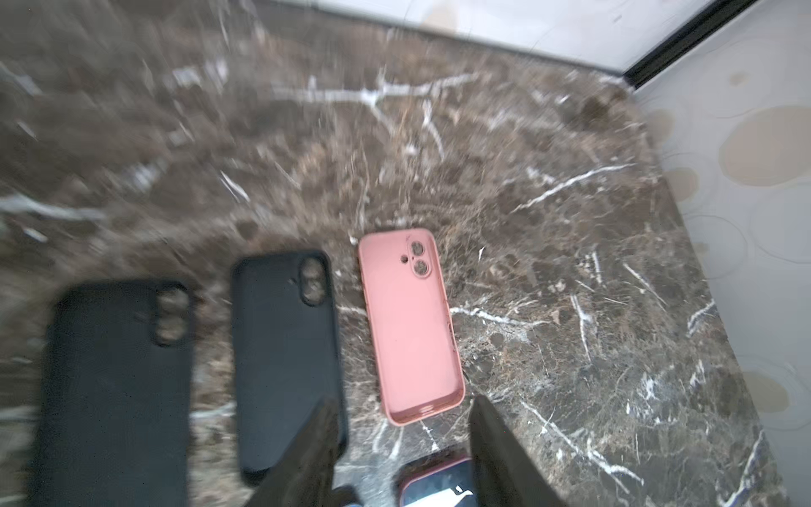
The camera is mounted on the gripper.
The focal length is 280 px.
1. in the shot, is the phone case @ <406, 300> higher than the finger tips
Yes.
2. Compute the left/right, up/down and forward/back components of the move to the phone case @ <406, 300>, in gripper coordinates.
Right 7 millimeters, down 63 millimeters, forward 151 millimeters.
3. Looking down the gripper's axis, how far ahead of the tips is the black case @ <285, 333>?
Approx. 107 millimeters.
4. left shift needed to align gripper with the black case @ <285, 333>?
Yes.
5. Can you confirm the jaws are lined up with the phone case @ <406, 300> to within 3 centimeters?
No.
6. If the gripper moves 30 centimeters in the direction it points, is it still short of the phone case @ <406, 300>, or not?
No.
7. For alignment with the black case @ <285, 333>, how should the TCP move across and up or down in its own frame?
Left 86 millimeters, down 60 millimeters.
